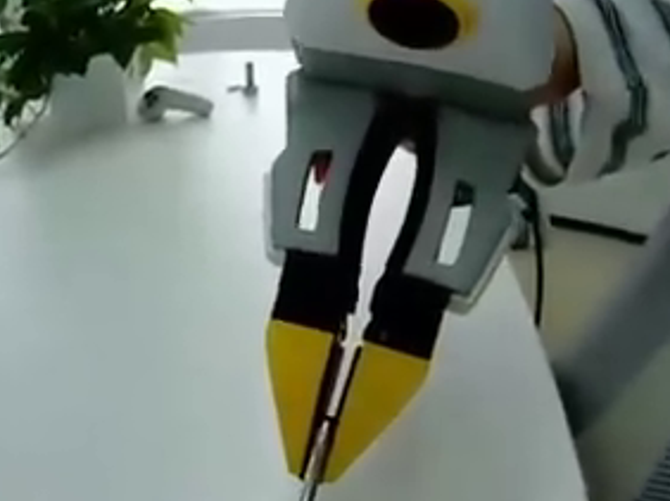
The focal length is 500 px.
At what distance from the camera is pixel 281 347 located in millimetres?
146

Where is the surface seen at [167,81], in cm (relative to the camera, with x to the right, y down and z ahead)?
(-39.0, -42.6, 113.2)

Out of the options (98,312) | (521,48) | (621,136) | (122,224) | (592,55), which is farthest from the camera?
(122,224)

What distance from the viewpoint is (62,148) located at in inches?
26.15

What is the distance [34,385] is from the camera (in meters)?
0.24

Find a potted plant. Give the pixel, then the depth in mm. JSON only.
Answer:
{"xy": [81, 17], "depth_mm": 650}

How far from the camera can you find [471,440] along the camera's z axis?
8.91 inches

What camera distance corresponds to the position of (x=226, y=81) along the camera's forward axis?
1.09 metres

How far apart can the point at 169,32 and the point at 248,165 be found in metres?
0.40

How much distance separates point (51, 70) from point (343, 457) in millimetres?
711

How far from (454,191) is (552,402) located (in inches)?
6.45

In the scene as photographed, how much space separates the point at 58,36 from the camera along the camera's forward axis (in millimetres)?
639

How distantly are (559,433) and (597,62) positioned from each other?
181 mm

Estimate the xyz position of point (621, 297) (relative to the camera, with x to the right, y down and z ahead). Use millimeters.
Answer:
(159, 19, 246)

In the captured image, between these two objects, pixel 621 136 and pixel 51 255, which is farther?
pixel 51 255

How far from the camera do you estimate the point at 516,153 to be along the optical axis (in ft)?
0.50

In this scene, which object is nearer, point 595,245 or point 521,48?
point 521,48

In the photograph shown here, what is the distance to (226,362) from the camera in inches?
10.51
